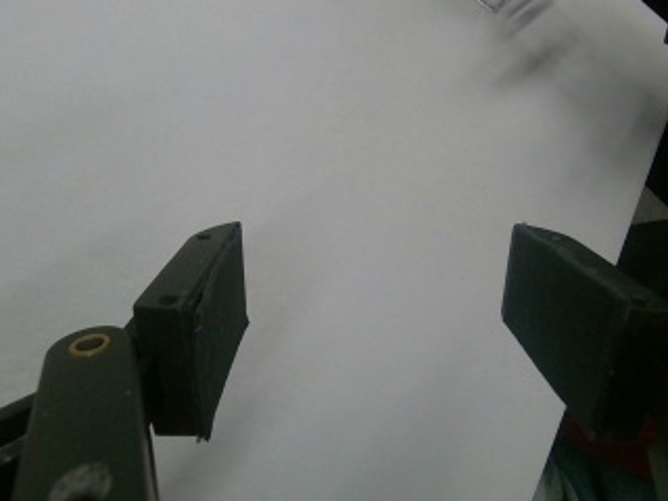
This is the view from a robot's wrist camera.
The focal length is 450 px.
### I wonder if the spot at pixel (660, 74) is further away from the camera than the spot at pixel (122, 297).
Yes

### Give the depth of the spot at pixel (366, 65) relative to the camera.
24.6 cm

### How far is the spot at pixel (122, 297) located from the spot at pixel (197, 355)?
8.7 cm

### What is the direct line distance between the spot at pixel (660, 74) and the spot at pixel (59, 241)?
48.0 cm

### From the viewpoint of this shot, is the spot at pixel (59, 241) under 21 cm away?
Yes

### distance from camera to the spot at pixel (197, 355)?
7.2 cm

